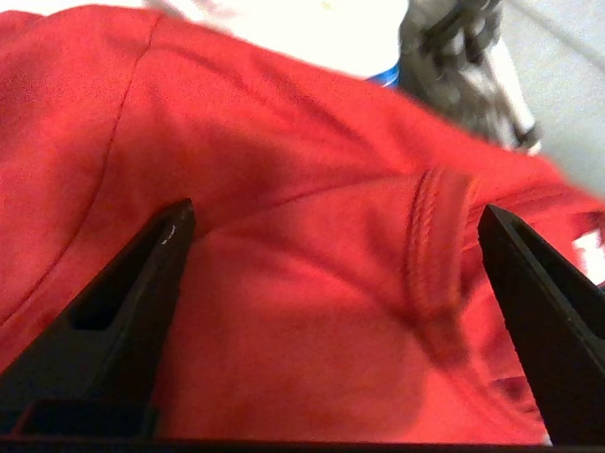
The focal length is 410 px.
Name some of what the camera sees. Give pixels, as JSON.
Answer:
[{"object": "red cloth", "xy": [301, 314]}]

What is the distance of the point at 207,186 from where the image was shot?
0.442 feet

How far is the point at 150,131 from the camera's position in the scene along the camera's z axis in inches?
5.23

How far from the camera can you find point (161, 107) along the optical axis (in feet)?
0.443

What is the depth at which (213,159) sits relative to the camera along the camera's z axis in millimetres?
135

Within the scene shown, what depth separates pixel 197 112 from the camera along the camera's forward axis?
13.6cm

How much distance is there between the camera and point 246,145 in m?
0.136

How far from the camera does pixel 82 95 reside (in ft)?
0.420
